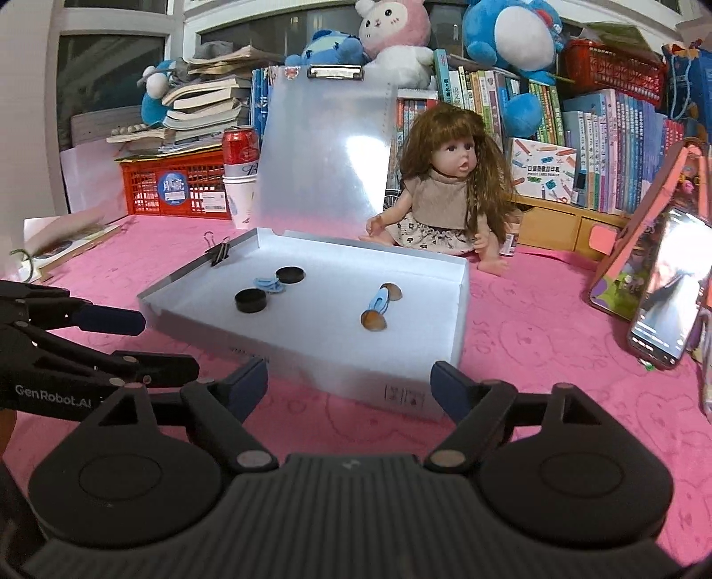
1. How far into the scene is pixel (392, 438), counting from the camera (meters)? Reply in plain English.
Along the camera's viewing axis, pixel (392, 438) is 0.203 m out.
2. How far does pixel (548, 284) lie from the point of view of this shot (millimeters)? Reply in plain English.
From the lens, pixel (548, 284) is about 405 mm away.
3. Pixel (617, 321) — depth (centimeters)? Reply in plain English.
Pixel (617, 321) is at a depth of 31.9 cm.
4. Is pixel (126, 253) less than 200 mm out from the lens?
Nope.
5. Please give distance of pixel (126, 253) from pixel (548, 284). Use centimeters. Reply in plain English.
The estimated distance from pixel (548, 284) to pixel (126, 253) is 66.8 cm.
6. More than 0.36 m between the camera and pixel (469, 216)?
Yep.
